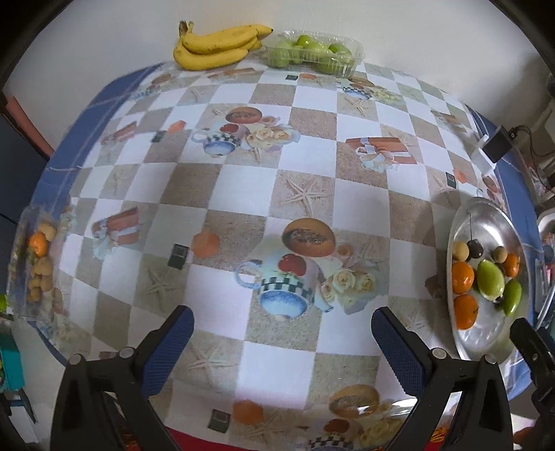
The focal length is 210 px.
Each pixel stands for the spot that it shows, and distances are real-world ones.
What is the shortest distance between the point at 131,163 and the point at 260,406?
35.4cm

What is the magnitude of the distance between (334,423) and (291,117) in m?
0.37

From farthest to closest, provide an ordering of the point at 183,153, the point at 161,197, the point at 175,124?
1. the point at 175,124
2. the point at 183,153
3. the point at 161,197

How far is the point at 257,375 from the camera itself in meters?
0.16

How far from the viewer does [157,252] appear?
8.16 inches

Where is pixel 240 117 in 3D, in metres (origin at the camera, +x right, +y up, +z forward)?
(-0.053, 0.157, 0.279)

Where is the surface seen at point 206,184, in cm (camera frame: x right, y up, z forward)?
(-8.2, 4.8, 23.7)

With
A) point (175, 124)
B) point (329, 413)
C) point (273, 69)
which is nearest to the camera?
point (329, 413)

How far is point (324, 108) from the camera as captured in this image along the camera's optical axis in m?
0.28

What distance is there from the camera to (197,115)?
0.940 ft

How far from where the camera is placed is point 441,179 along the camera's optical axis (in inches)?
9.37

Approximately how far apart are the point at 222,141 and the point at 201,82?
7.67 inches

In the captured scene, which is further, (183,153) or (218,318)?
(183,153)

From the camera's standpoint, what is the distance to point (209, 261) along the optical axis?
202 millimetres

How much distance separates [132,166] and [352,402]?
40.4 centimetres

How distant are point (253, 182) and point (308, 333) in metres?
0.17

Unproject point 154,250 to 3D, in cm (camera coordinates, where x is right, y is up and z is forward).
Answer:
(-13.7, -2.5, 20.8)

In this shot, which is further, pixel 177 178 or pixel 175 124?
pixel 175 124

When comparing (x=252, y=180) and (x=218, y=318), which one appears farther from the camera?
(x=252, y=180)

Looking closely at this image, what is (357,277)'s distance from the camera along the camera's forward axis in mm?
194

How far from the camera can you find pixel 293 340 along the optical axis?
17.3cm

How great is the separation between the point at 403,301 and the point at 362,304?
0.05 metres

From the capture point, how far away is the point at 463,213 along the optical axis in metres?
0.18
